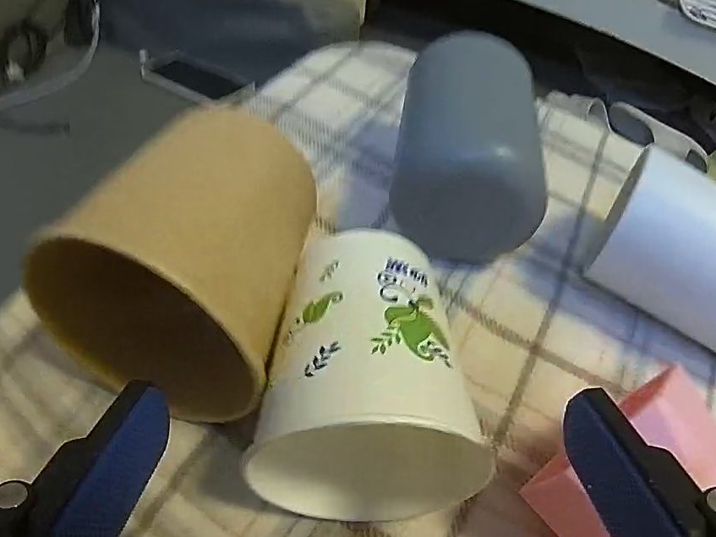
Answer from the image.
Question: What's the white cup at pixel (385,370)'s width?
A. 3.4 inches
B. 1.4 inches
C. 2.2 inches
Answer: C

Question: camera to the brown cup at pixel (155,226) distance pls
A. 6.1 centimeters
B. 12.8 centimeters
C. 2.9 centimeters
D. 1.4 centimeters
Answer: B

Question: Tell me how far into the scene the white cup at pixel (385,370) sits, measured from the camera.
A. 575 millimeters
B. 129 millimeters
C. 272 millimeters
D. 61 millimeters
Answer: B

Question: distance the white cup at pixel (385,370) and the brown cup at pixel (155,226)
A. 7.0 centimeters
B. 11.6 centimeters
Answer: A

